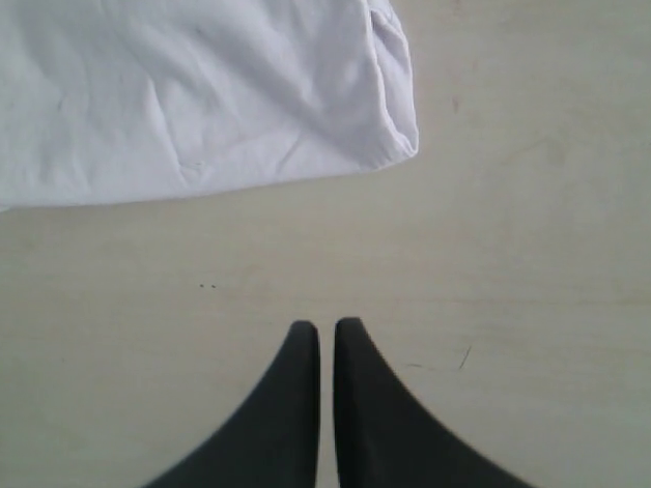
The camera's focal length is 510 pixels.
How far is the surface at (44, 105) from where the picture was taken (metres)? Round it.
That's 0.27 m.
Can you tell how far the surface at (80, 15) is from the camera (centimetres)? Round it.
I'd say 25 cm.
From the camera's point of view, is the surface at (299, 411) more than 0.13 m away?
no
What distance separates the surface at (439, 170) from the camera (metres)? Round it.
0.24 m.
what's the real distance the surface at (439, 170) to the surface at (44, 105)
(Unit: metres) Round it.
Approximately 0.21 m.
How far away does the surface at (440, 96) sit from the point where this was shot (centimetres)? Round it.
Close to 23 cm.
